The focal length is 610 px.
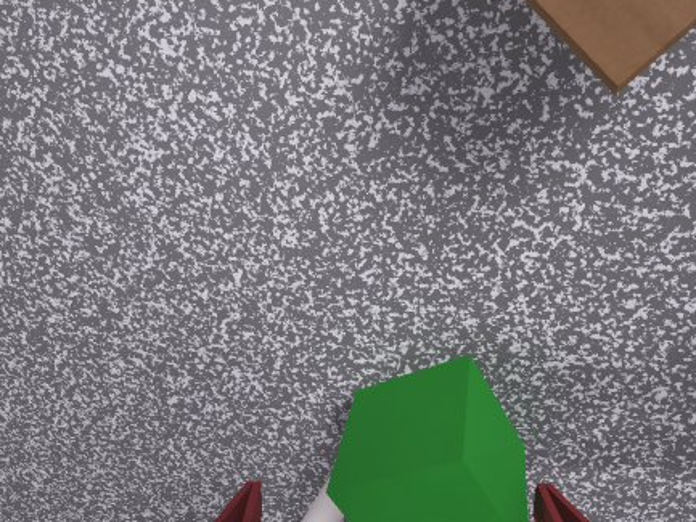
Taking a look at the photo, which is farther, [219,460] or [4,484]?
[4,484]

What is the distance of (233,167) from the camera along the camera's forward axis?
4.91 inches

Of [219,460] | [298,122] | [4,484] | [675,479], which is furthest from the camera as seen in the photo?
[4,484]

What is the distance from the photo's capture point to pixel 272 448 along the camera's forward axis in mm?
166

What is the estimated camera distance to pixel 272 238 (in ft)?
0.43

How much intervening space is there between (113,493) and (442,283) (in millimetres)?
133

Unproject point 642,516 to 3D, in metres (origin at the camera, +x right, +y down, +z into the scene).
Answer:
(0.074, 0.064, 0.150)

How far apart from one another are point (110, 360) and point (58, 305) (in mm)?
19

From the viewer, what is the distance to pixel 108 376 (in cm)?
16.5

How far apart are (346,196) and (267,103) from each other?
0.077 feet

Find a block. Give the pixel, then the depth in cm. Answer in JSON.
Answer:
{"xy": [433, 473], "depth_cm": 11.4}

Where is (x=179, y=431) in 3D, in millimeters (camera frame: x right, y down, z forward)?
(-47, 47, 170)

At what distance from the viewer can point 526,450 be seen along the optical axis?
14.7cm

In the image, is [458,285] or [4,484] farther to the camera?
[4,484]

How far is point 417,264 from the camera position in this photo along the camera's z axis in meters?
0.13

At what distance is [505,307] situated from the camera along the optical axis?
128mm

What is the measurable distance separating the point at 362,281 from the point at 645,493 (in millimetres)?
88

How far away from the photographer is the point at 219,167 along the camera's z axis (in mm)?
125
